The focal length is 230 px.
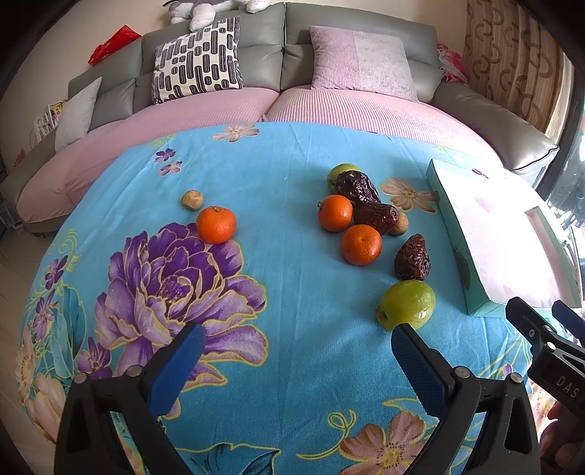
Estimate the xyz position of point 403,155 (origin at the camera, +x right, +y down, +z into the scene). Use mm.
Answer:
(183, -176, 325)

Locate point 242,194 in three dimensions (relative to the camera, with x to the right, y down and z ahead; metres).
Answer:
(-0.062, -0.074, 0.250)

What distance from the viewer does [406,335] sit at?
0.299 feet

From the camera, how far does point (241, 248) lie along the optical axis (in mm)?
200

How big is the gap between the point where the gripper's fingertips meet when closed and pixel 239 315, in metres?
0.05

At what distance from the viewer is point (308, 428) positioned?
4.43 inches

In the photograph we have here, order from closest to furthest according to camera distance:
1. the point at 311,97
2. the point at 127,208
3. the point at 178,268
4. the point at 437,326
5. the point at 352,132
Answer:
the point at 437,326, the point at 178,268, the point at 127,208, the point at 352,132, the point at 311,97

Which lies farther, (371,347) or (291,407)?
(371,347)

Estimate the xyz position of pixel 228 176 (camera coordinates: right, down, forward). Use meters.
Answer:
(-0.089, -0.108, 0.272)

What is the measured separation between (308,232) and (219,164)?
0.590ft

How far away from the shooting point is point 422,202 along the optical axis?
0.25 meters

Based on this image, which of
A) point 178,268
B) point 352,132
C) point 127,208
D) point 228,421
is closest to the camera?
point 228,421

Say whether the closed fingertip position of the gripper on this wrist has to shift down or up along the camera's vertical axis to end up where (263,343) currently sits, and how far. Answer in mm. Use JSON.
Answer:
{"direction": "down", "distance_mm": 26}

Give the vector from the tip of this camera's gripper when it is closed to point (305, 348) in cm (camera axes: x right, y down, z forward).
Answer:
(0.6, 2.8, 1.8)

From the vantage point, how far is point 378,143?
0.34m

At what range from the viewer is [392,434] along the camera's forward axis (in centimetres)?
10.6

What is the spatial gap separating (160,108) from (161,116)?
13.2cm

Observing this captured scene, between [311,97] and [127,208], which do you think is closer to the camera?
[127,208]

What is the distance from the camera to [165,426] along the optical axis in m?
0.10

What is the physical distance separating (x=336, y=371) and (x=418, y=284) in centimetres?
8.7

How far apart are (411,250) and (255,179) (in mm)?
199

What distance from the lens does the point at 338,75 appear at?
0.57 metres

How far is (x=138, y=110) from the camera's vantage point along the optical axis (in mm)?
741

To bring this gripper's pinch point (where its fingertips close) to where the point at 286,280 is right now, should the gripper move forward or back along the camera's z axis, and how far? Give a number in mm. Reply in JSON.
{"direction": "forward", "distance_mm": 51}

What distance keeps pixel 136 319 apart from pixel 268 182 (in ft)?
0.69

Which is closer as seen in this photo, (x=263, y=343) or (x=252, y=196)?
(x=263, y=343)

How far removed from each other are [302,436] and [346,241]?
153mm
